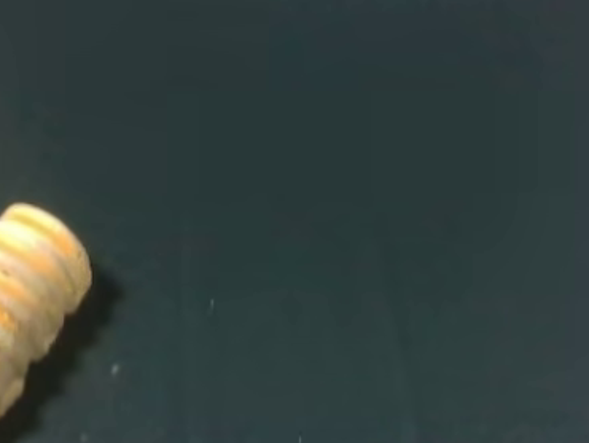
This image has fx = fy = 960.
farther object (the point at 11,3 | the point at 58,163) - the point at 11,3
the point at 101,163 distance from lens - 52.2 cm
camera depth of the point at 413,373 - 43.7 cm
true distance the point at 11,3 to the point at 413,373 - 36.4 cm
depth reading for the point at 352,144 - 54.3 cm
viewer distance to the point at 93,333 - 44.3 cm
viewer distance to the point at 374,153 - 53.8 cm
